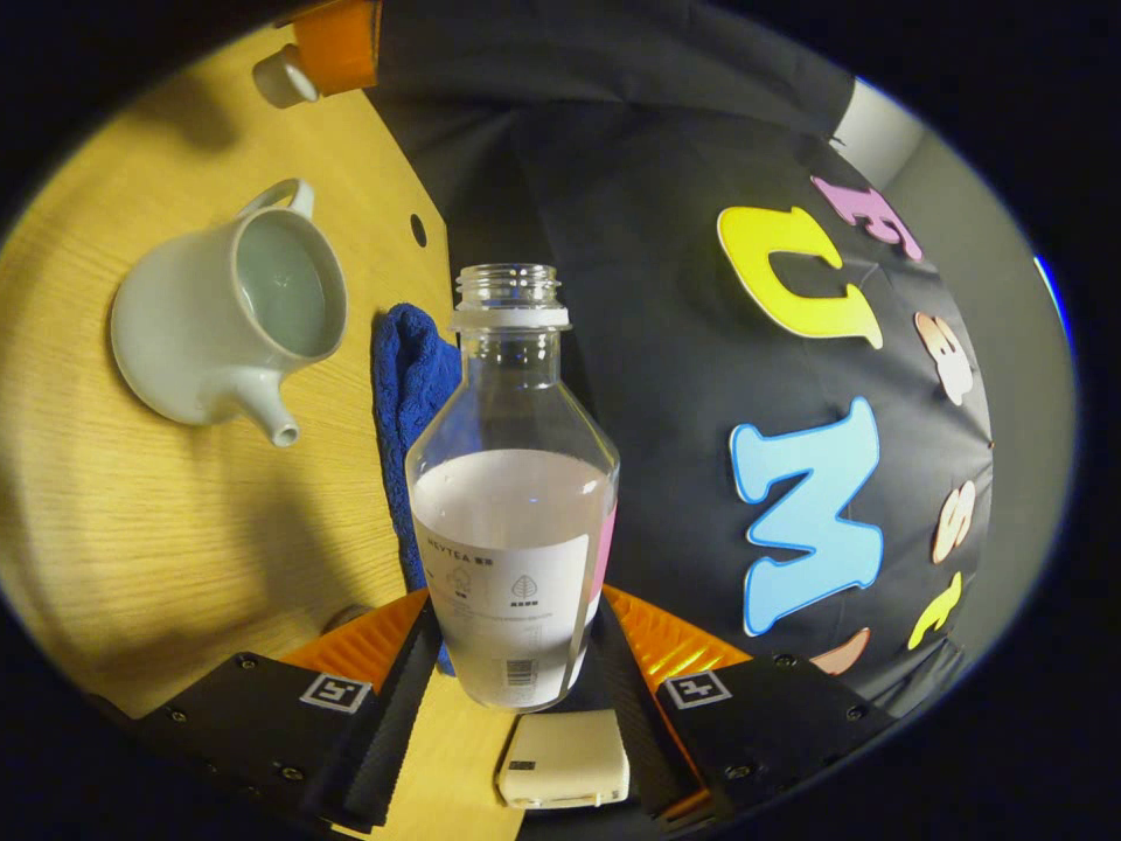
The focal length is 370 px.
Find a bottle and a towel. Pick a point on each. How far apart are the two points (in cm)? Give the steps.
Bottle: at (513, 459), depth ≈ 8.1 cm
Towel: at (413, 360), depth ≈ 33.8 cm
Gap across the image ≈ 12.6 cm
Depth gap = 33.8 - 8.1 = 25.7 cm
Total distance = sqrt(gap across the image^2 + depth gap^2) = sqrt(12.6^2 + 25.7^2) = 28.6 cm
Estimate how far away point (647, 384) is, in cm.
50.5
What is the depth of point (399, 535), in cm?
28.2
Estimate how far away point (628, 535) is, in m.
0.48
